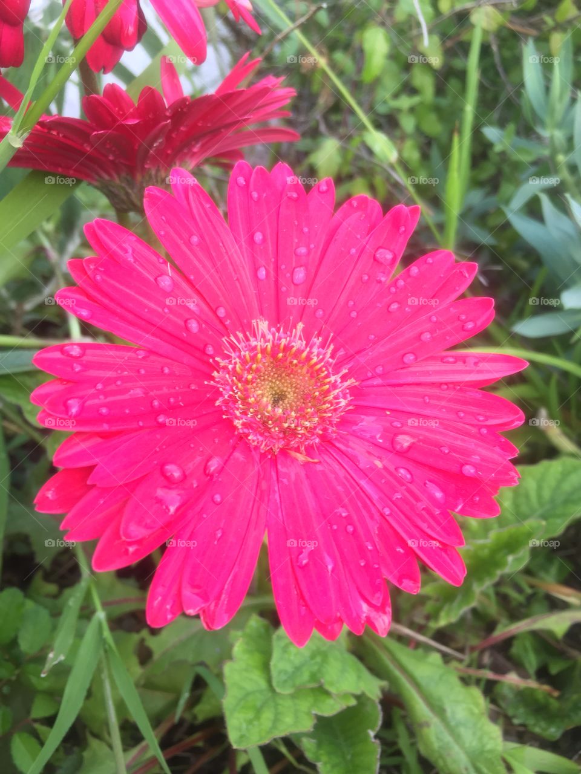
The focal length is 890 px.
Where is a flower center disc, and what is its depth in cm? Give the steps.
Position in the image: (281, 389)
Opposite edges: (224, 350), (334, 426)
Size in pixels = √((334 − 224)² + (426 − 350)²) = 134 px
Physical size ≈ 3.0 cm
Depth = focal length × physical size ÷ size in pixels = 890 × 3.0 ÷ 134 = 19.9 cm
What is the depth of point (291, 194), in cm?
18.0
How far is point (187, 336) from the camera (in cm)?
17.4
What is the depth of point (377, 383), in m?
0.194
